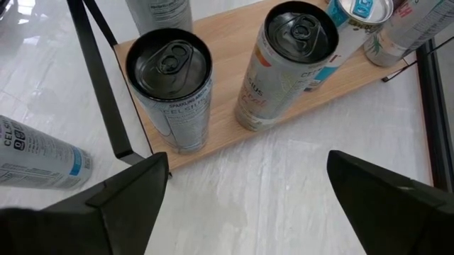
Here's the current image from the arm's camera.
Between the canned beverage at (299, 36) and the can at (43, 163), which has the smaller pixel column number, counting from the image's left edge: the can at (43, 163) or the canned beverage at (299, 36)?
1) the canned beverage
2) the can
2
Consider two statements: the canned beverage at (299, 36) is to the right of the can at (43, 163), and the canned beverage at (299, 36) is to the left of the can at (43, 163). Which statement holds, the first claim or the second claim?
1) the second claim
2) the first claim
2
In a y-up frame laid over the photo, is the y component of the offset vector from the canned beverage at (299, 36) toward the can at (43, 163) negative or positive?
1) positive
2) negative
2
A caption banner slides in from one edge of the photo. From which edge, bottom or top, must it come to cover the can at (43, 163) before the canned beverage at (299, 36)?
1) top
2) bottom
2
